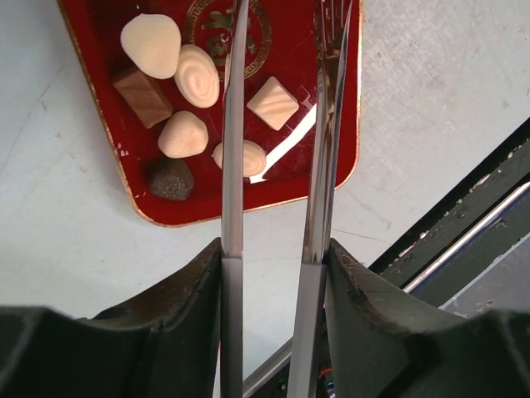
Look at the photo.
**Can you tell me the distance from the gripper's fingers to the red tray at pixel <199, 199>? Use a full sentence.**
Measured at the fingertips, my distance to the red tray at pixel <199, 199> is 13.8 centimetres.

